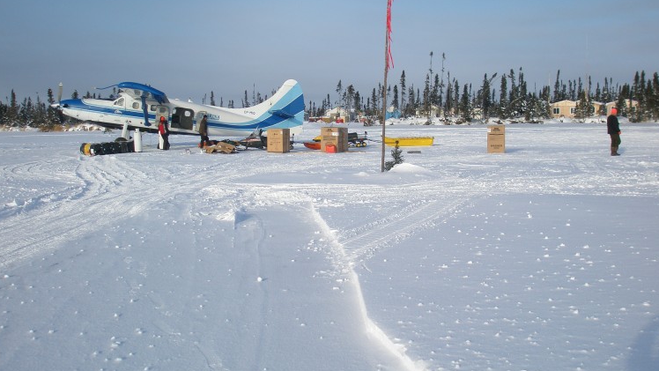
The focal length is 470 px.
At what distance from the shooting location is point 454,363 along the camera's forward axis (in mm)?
2408

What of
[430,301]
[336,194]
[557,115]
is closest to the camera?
[430,301]

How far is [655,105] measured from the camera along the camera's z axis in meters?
50.7

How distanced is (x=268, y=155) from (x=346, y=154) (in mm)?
2763

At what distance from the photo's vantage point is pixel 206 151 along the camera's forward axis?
662 inches

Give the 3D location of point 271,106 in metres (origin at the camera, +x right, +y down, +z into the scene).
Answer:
(-2.57, -3.53, 21.07)

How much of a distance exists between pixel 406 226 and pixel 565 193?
11.9 ft

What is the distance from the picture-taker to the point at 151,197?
7.79 meters

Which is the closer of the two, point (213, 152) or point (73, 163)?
point (73, 163)

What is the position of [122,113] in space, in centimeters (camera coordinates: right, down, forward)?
(-805, -280, 1840)

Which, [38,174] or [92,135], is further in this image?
[92,135]

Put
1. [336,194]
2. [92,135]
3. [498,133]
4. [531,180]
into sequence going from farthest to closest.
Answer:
[92,135]
[498,133]
[531,180]
[336,194]

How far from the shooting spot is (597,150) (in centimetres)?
1697

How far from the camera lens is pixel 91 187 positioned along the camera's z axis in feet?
29.5

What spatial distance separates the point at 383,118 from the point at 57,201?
6.88m

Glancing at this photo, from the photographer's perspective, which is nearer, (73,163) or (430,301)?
(430,301)

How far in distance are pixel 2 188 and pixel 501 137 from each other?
47.2ft

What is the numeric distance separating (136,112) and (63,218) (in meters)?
13.1

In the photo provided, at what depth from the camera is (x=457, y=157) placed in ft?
49.3

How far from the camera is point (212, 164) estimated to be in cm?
1332

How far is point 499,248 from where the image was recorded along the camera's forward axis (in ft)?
14.7

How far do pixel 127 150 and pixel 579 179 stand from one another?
1441 centimetres

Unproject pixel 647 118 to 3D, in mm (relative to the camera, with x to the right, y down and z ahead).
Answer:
(32645, -6881, 48178)
